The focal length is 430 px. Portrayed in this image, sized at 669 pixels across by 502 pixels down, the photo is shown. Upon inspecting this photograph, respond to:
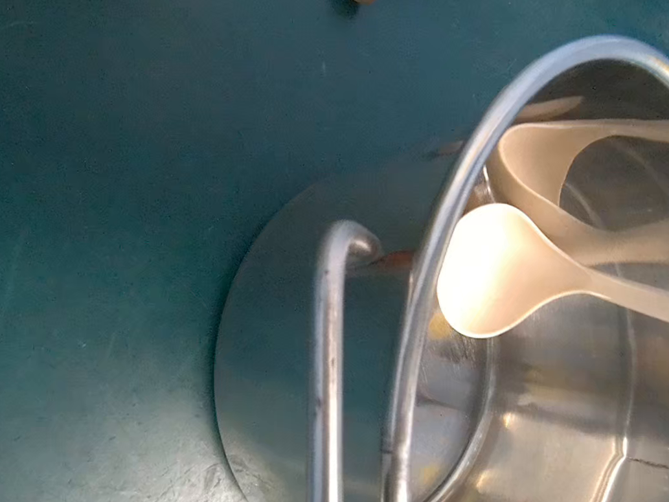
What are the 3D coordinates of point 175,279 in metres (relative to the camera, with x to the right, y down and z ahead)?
(-0.086, 0.015, 0.235)

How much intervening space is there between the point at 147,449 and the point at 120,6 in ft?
0.700

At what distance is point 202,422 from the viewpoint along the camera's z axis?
241mm

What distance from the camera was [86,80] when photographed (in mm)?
214

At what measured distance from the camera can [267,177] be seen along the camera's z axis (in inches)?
10.41

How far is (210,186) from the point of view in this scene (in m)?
0.246

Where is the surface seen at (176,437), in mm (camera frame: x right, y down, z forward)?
(-86, 96, 233)

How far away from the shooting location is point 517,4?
39.9 cm

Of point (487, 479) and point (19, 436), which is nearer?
point (19, 436)

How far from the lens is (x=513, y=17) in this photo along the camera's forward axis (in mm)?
394

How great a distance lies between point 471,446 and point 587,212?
0.180m

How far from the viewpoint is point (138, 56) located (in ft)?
0.745

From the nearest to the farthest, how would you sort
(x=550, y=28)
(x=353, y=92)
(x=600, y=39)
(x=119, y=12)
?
(x=600, y=39) < (x=119, y=12) < (x=353, y=92) < (x=550, y=28)

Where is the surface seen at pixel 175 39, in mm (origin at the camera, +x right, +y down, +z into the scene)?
(-85, -105, 237)

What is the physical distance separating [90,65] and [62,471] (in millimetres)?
185

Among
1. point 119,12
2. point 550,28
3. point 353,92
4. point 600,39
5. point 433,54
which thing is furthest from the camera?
point 550,28

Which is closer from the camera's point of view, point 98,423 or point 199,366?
point 98,423

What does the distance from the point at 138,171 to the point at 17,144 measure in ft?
0.169

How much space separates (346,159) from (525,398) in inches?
8.31

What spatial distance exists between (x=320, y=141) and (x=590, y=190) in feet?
0.526

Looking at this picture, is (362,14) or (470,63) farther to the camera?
(470,63)

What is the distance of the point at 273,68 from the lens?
10.54 inches

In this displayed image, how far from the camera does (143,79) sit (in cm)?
22.8
